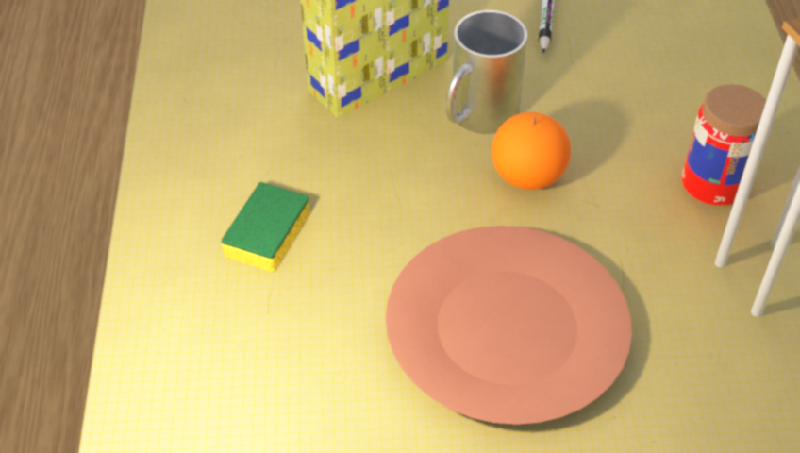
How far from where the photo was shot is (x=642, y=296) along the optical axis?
1.15 meters

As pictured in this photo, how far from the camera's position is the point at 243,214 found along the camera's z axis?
1.18 m

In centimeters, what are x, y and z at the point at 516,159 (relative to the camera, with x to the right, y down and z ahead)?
(12.1, -7.0, 119.2)

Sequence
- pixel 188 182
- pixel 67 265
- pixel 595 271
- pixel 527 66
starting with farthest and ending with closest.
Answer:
1. pixel 67 265
2. pixel 527 66
3. pixel 188 182
4. pixel 595 271

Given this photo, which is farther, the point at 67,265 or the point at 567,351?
the point at 67,265

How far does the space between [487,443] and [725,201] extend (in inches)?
15.37

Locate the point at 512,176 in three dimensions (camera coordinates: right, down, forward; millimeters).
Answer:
(119, -53, 1205)

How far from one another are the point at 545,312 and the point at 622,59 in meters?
0.40

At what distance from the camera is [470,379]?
107.4 cm

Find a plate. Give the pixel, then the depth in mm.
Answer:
[508, 325], 1118 mm

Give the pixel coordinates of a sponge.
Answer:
[266, 226]

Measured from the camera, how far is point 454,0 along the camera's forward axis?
146.0 centimetres

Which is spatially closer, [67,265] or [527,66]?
[527,66]

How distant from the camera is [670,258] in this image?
117.9 cm

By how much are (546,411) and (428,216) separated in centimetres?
27.1

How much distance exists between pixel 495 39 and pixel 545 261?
0.28 m

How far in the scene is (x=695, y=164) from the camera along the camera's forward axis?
3.933ft

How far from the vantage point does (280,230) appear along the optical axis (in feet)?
3.83

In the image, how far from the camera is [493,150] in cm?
121.8
